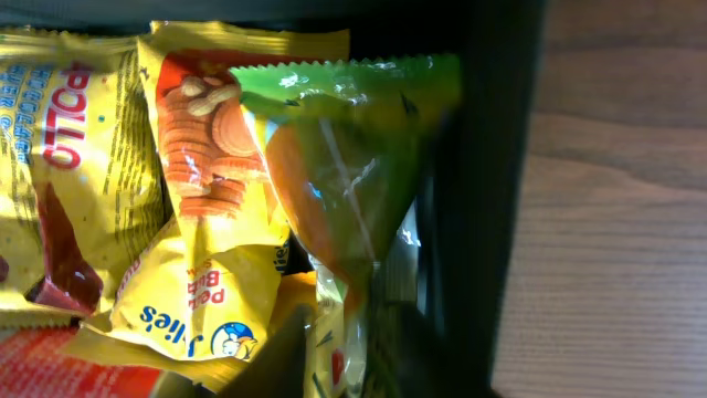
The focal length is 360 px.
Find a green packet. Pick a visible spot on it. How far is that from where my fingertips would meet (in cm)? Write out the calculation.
Where the fingertips would meet: at (349, 329), depth ≈ 9.5 cm
Green packet: at (345, 119), depth ≈ 8.2 cm
Forward = object depth − fingertip depth = 8.2 − 9.5 = -1.3 cm
Right of the fingertips ≈ -0.1 cm
Down from the fingertips ≈ -5.3 cm
Distance = √(forward² + right² + down²) = √((-1.3)² + (-0.1)² + (-5.3)²) = 5.5 cm
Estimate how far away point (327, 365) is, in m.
0.076
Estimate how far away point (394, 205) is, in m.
0.084
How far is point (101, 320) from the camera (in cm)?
11.1
